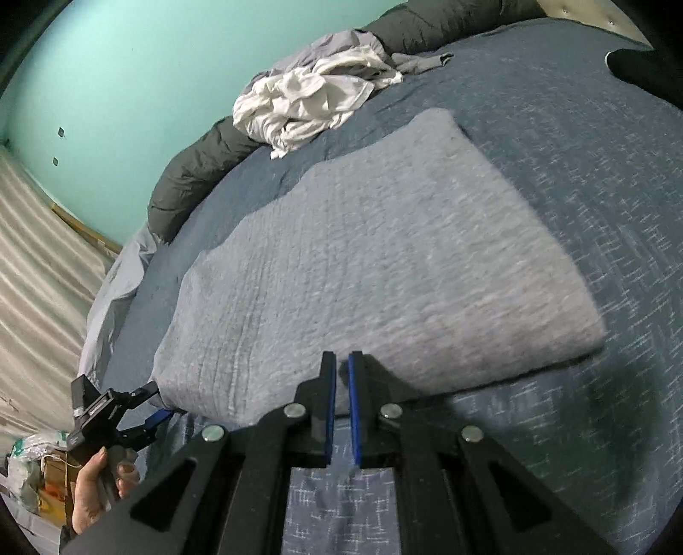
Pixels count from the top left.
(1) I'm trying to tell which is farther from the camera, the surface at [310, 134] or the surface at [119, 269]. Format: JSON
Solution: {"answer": "surface at [119, 269]"}
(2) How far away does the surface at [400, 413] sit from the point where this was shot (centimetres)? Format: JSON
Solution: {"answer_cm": 7.8}
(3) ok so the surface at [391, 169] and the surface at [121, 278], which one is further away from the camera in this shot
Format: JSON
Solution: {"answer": "surface at [121, 278]"}
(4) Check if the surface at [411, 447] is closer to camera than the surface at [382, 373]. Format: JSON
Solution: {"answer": true}
